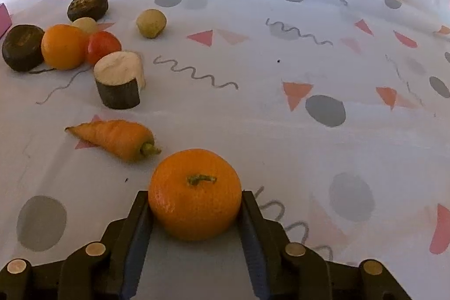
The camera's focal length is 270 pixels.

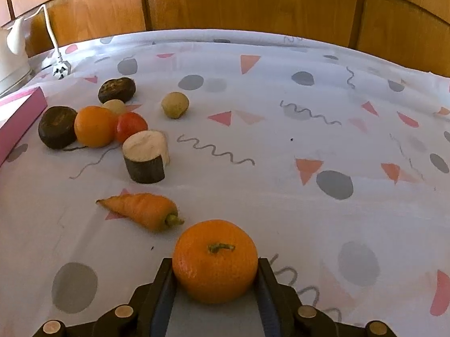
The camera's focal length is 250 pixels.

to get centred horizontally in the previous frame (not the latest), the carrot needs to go right.
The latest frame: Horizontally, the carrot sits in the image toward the left.
